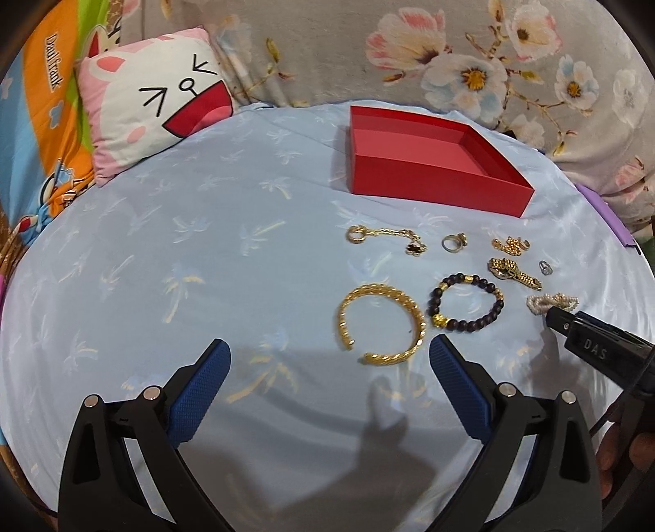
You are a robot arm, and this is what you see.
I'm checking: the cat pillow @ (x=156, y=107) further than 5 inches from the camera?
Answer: yep
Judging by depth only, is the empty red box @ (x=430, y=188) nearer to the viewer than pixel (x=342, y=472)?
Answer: nope
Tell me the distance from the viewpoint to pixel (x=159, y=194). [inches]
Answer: Estimated at 10.8 inches.
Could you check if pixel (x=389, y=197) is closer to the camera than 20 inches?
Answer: yep
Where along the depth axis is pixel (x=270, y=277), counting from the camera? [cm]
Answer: I'd estimate 18.8 centimetres.
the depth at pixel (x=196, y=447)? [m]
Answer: The depth is 0.100 metres.
